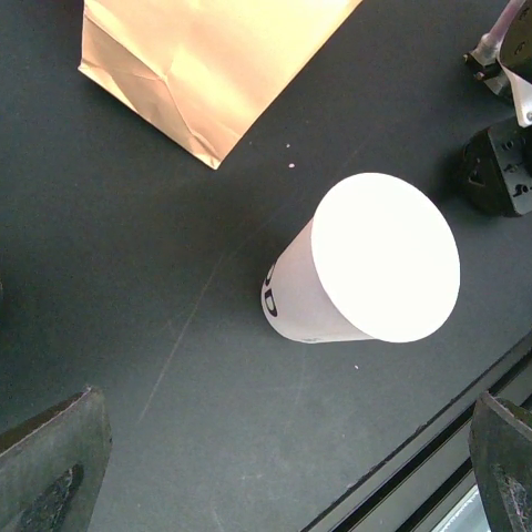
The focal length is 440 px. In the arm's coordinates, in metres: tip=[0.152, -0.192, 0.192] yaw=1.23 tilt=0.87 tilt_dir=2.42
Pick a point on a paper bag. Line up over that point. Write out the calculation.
Paper bag: pixel (200, 67)
Spot straight below the gripper: (163, 422)
Gap right in the image ≈ -0.013 m (measured parallel to the ground, though from here the point appears right of the landing spot)
Gap up in the image ≈ 0.184 m
Image right, in the arm's axes = (cos(yaw), sin(yaw)) = (cos(1.23), sin(1.23)) = (0.334, 0.942)
Image up, in the arm's axes = (-sin(yaw), cos(yaw)) = (-0.942, 0.334)
Move = gap right × image right + gap up × image up = -0.013 × (0.334, 0.942) + 0.184 × (-0.942, 0.334) = (-0.178, 0.049) m
New position = tip + move = (0.152, -0.192) + (-0.178, 0.049) = (-0.026, -0.143) m
Distance to move = √((-0.178)² + 0.049²) = 0.185 m
Already lined up (within 0.02 m)? 0.185 ≥ 0.02, so no
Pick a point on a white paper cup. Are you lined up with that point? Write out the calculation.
White paper cup: pixel (369, 272)
Spot straight below the gripper: (163, 422)
Gap right in the image ≈ 0.074 m
Gap up in the image ≈ 0.070 m
Image right, in the arm's axes = (cos(yaw), sin(yaw)) = (cos(1.23), sin(1.23)) = (0.334, 0.942)
Image up, in the arm's axes = (-sin(yaw), cos(yaw)) = (-0.942, 0.334)
Move = gap right × image right + gap up × image up = 0.074 × (0.334, 0.942) + 0.070 × (-0.942, 0.334) = (-0.041, 0.093) m
New position = tip + move = (0.152, -0.192) + (-0.041, 0.093) = (0.111, -0.099) m
Distance to move = √((-0.041)² + 0.093²) = 0.102 m
Lined up (within 0.02 m)? 0.102 ≥ 0.02, so no
